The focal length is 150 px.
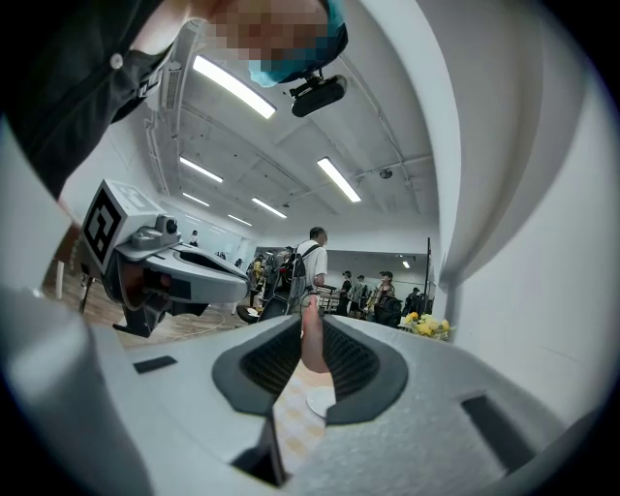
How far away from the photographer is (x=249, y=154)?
3.23m

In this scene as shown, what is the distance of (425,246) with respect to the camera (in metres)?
2.66

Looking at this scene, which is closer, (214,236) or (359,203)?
(359,203)

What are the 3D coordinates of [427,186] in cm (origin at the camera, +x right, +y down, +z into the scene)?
(203.4, -103.2, 209.1)

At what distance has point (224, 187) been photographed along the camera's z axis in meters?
5.38

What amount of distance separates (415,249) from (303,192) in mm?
3385

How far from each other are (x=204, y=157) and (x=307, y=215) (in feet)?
13.43

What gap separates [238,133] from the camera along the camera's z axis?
242.9 centimetres

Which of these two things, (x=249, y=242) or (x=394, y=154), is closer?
(x=394, y=154)

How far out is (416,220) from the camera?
2.95m

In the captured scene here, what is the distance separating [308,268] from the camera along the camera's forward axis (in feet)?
4.44

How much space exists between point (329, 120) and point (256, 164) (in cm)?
263.2

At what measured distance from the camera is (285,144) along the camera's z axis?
257.1 cm

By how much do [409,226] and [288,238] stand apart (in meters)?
4.47

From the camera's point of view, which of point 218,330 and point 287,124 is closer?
point 218,330

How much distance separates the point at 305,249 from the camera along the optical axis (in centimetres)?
145.8

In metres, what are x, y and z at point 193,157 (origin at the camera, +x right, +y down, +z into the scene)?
(-3.936, -2.904, 3.633)

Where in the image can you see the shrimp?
[313, 340]

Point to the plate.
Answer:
(319, 398)
